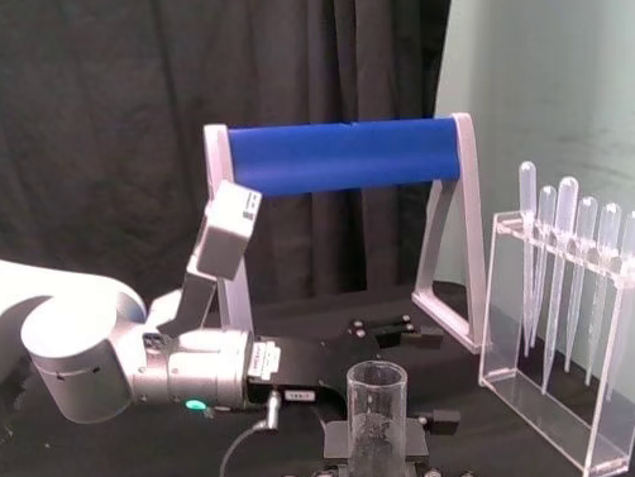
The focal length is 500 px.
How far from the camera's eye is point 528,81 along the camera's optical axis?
1051 millimetres

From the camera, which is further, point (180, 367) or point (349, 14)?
point (349, 14)

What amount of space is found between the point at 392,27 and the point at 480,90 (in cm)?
47.2

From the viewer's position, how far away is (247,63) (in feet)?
3.549

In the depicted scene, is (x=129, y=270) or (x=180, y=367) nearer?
(x=180, y=367)

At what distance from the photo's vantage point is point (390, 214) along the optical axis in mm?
937

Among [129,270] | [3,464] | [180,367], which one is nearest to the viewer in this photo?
[180,367]

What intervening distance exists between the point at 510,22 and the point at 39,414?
3.708 ft

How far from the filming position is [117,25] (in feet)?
3.439

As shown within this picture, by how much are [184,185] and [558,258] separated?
0.889m

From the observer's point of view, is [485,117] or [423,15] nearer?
[423,15]

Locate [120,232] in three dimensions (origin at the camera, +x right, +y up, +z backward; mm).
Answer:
(-455, 14, -1175)

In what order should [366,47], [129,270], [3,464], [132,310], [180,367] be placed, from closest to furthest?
[180,367] → [132,310] → [3,464] → [366,47] → [129,270]

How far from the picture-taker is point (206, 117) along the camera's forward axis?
43.67 inches

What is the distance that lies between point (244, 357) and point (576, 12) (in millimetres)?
900

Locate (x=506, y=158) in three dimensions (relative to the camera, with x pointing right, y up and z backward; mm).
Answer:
(444, 187, -1154)

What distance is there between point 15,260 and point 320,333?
87.2cm

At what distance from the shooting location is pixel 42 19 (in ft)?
3.408

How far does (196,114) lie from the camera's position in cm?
110.7

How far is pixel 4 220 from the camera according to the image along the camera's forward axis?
45.50 inches

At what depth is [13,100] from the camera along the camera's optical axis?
1082 millimetres

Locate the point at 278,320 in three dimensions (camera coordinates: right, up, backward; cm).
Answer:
(-5.5, -11.9, -72.1)

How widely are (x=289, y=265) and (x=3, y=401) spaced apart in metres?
0.791
